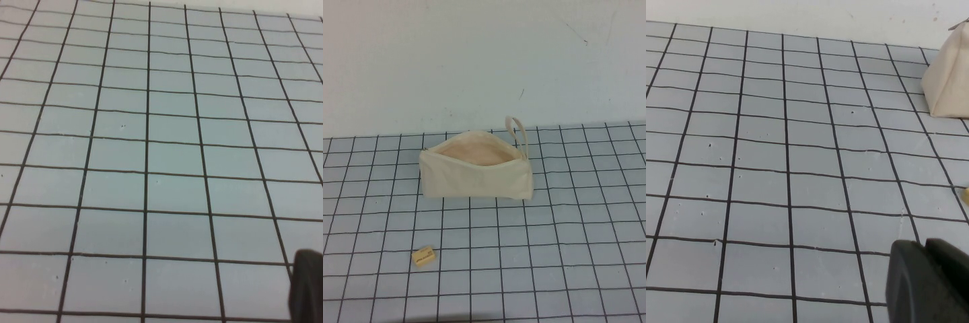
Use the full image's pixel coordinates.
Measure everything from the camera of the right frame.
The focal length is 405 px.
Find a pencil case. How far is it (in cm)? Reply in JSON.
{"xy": [953, 74], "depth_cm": 42.2}
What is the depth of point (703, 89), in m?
0.450
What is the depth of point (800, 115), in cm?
43.0
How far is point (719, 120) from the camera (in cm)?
40.9
